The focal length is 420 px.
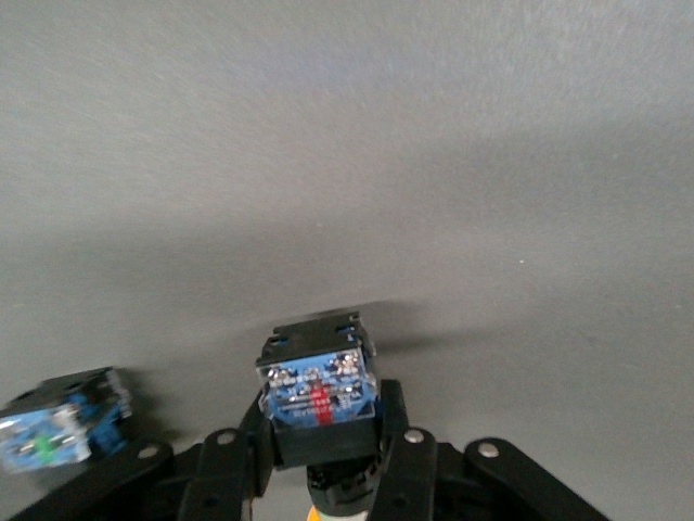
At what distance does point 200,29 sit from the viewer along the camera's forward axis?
5.54 inches

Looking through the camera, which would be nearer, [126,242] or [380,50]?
[380,50]

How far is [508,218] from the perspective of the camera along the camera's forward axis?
0.507 ft

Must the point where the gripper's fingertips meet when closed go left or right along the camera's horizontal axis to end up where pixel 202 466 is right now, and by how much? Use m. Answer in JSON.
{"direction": "left", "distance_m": 0.025}

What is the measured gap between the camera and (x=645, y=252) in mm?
156

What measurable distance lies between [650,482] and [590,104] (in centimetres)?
16.6

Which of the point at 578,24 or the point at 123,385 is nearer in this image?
the point at 578,24

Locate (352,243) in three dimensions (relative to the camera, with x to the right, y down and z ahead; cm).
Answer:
(0.1, -0.7, 16.0)

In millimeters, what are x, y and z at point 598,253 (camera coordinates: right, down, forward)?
(93, -3, 157)

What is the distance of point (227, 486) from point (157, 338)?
0.102 metres

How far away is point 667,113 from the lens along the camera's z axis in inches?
5.59

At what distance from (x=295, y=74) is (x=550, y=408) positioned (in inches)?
6.57

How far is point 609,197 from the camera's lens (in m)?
0.151

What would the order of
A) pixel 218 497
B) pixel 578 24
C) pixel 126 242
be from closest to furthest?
pixel 218 497
pixel 578 24
pixel 126 242

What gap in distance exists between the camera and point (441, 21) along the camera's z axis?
137 mm

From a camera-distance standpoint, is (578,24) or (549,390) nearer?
(578,24)

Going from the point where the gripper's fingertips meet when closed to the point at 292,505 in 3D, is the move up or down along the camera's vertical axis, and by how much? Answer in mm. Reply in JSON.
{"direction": "down", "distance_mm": 55}

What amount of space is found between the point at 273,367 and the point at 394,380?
51 millimetres

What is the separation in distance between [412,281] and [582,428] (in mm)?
100

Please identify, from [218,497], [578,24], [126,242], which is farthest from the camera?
[126,242]

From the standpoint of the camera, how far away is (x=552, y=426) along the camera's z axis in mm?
179

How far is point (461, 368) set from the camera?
173 mm

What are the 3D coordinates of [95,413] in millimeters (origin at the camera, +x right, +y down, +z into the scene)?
(-102, 60, 166)

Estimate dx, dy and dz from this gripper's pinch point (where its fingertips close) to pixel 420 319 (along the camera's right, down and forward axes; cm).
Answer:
(3.9, -3.7, 0.4)

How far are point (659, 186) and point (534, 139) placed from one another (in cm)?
4.9

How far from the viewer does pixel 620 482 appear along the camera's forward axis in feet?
0.610

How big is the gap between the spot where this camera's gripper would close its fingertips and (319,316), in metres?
0.038
